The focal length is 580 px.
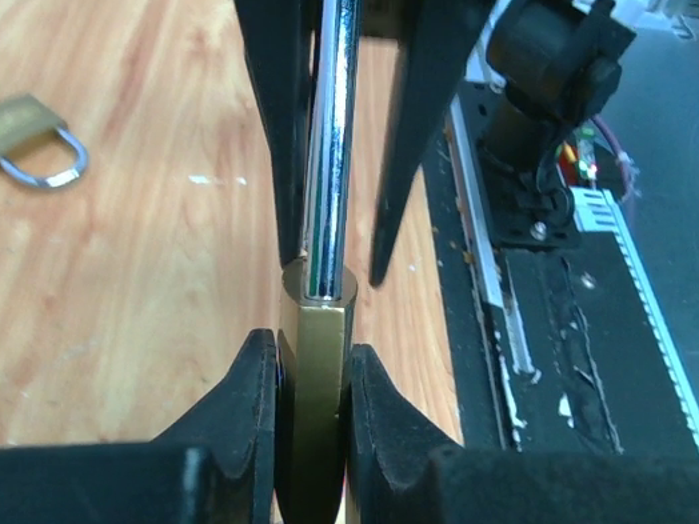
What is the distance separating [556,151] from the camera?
470 millimetres

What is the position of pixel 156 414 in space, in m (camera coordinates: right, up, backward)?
(-0.111, -0.088, -0.324)

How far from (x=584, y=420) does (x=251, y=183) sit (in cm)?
28.7

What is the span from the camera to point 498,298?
0.414 metres

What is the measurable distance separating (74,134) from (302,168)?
376 millimetres

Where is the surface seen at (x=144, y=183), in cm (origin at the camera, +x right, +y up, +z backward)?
(-15.5, 5.9, -43.0)

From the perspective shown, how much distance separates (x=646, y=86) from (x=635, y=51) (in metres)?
0.064

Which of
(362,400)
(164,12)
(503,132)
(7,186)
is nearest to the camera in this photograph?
(362,400)

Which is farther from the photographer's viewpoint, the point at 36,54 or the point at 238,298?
the point at 36,54

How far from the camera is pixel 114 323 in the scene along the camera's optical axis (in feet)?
1.164

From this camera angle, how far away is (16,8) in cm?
54.1

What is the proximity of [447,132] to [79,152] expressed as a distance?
31.4 cm

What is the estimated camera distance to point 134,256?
38.7cm

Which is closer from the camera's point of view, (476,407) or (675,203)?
(476,407)

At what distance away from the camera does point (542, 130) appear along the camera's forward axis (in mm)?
442

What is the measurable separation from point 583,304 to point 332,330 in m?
0.355

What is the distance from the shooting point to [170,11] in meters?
0.573

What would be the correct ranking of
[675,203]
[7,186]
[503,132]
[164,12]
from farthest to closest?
[164,12], [675,203], [503,132], [7,186]

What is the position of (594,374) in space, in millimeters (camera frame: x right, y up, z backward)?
(161, -74, -384)

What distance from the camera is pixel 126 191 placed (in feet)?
1.385

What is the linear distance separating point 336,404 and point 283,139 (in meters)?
0.068

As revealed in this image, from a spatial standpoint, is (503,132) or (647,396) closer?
(647,396)

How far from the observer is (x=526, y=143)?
0.457m
